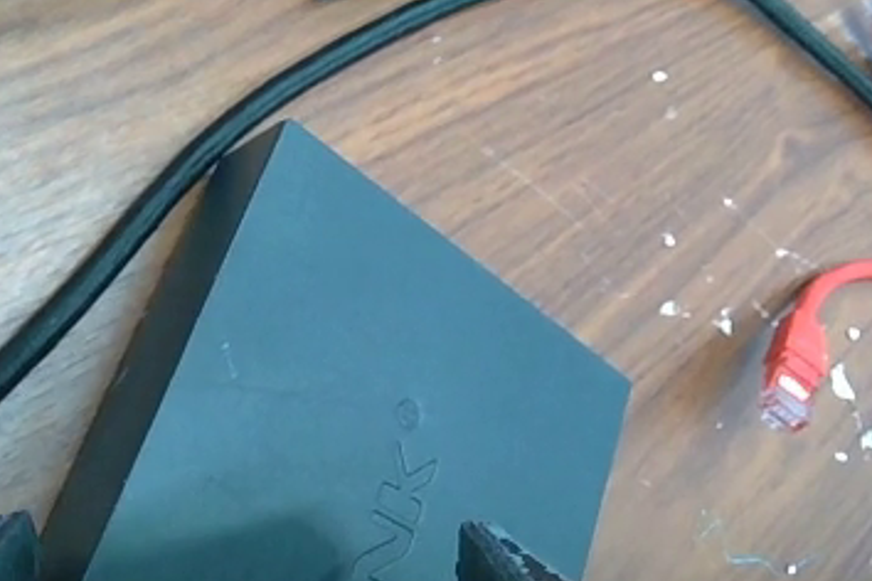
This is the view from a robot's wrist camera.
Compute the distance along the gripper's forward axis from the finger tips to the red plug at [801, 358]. 0.094 m.
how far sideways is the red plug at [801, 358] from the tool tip 0.144 m right.
